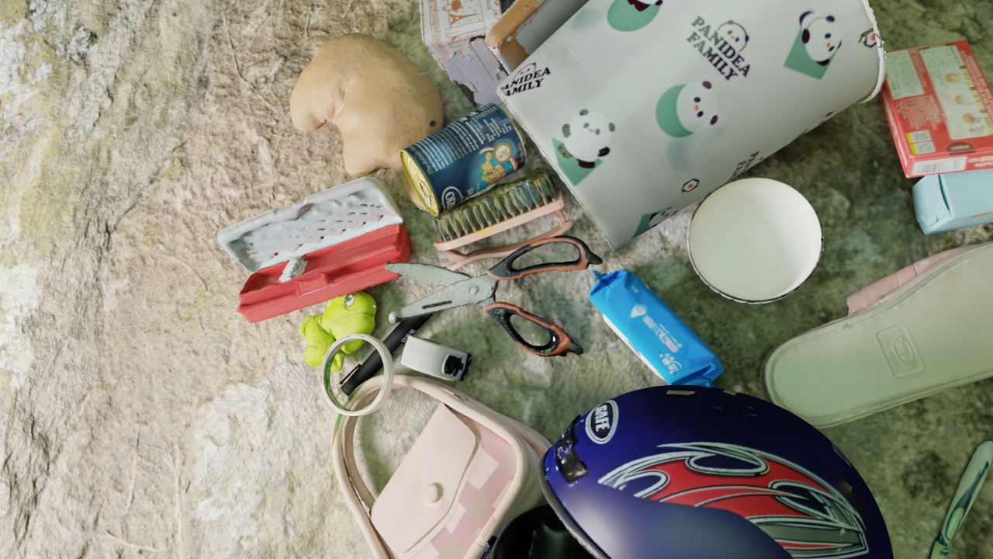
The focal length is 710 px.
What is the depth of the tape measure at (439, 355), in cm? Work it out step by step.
Opposite edges: (403, 349), (467, 370)
Real size parallel to the image plane ≈ 7.0 cm
Apparent size = √((467 − 403)² + (370 − 349)²) = 67 px
Depth = focal length × real size ÷ apparent size = 710 × 7.0 ÷ 67 = 74.2 cm
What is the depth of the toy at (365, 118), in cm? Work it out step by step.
Opposite edges: (325, 43), (425, 209)
Real size parallel to the image plane ≈ 21.2 cm
Apparent size = √((425 − 325)² + (209 − 43)²) = 194 px
Depth = focal length × real size ÷ apparent size = 710 × 21.2 ÷ 194 = 77.6 cm
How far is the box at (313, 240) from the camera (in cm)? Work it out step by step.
Opposite edges: (239, 295), (410, 238)
Real size parallel to the image plane ≈ 19.4 cm
Apparent size = √((410 − 239)² + (295 − 238)²) = 180 px
Depth = focal length × real size ÷ apparent size = 710 × 19.4 ÷ 180 = 76.5 cm
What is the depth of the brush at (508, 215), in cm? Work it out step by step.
Opposite edges: (433, 246), (563, 196)
Real size parallel to the image plane ≈ 14.4 cm
Apparent size = √((563 − 433)² + (246 − 196)²) = 139 px
Depth = focal length × real size ÷ apparent size = 710 × 14.4 ÷ 139 = 73.6 cm
